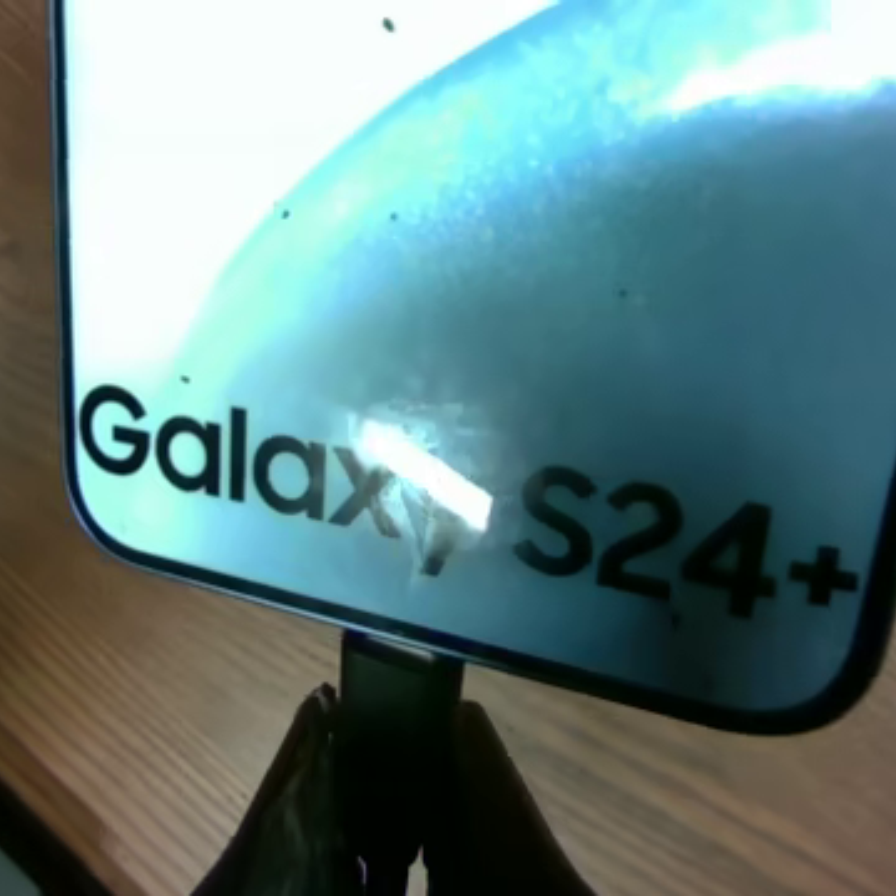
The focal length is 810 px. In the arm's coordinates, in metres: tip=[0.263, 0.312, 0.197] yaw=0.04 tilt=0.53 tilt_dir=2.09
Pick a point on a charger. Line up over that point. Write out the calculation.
Charger: at (399, 685)
Spot straight below the gripper: (571, 561)
Error right in the picture ≈ 0.002 m
Error up in the picture ≈ 0.011 m, ignoring height (the point only appears below the landing spot because of the viewpoint)
Picture right, in the arm's axes = (cos(yaw), sin(yaw)) = (cos(0.04), sin(0.04)) = (0.999, 0.040)
Picture up, in the arm's axes = (-sin(yaw), cos(yaw)) = (-0.040, 0.999)
Move = error right * picture right + error up * picture up = 0.002 * (0.999, 0.040) + 0.011 * (-0.040, 0.999) = (0.002, 0.011) m
Target = tip + move = (0.263, 0.312) + (0.002, 0.011) = (0.265, 0.323) m
Length of the move = sqrt(0.002^2 + 0.011^2) = 0.011 m
Lined up to begin with (within 0.02 m)? 0.011 < 0.02, so yes
